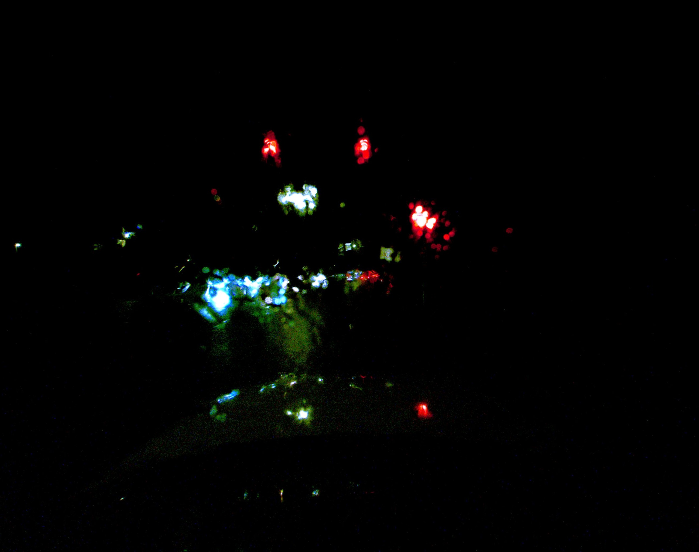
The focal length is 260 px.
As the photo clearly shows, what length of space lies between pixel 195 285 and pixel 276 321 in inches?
1281

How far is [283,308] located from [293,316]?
2.96m

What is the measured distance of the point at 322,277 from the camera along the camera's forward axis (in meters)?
56.5

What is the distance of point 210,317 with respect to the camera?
9769mm

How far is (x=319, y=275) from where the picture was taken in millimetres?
56394

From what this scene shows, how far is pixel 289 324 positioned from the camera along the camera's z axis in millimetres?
8065

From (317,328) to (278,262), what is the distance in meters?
13.1

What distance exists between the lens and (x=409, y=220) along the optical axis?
9.71 meters

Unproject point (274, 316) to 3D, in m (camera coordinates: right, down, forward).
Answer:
(-2.92, 1.54, 9.62)

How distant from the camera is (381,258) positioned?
2458cm

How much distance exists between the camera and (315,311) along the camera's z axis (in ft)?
35.6

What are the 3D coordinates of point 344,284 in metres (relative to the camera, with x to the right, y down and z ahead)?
(-2.67, 2.74, 70.75)

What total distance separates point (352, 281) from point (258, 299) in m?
52.0

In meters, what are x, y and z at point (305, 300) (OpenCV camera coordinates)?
(-3.04, 1.59, 16.43)

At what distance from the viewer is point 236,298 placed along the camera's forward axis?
711 inches

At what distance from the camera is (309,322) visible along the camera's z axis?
8.45 m

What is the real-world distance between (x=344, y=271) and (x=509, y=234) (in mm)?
65977

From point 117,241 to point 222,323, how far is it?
27.1 meters
